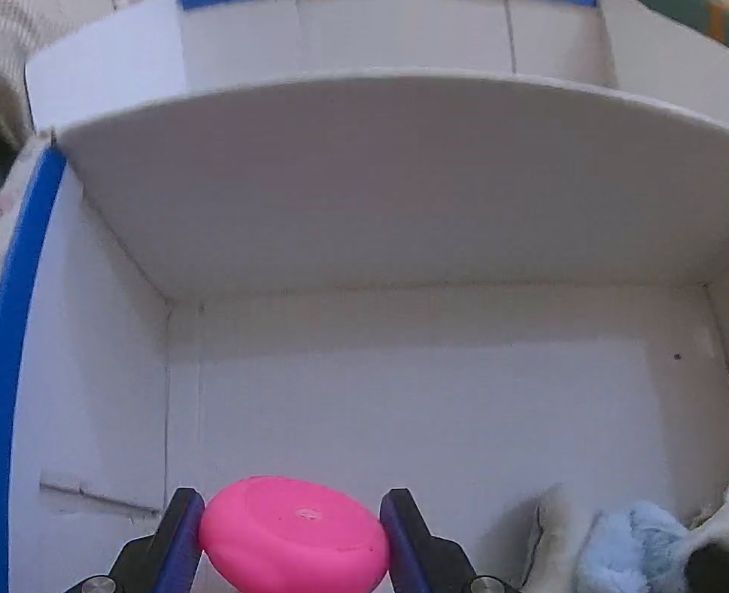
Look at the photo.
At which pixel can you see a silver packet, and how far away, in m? silver packet not found
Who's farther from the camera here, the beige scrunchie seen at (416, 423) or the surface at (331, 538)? beige scrunchie not visible
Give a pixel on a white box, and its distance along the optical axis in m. (448, 241), 0.20m
